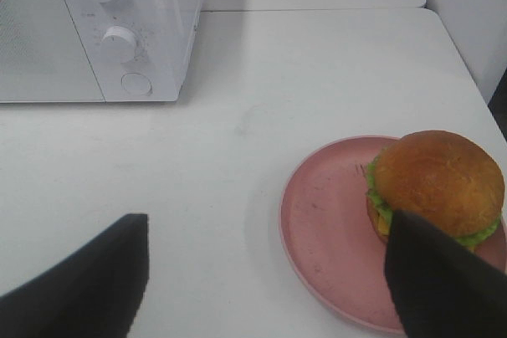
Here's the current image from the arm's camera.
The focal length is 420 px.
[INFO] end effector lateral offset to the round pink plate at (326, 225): Right by 6.4 cm.
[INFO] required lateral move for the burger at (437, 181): Right.
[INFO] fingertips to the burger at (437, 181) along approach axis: 18.9 cm.
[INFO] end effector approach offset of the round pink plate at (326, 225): 25.3 cm.
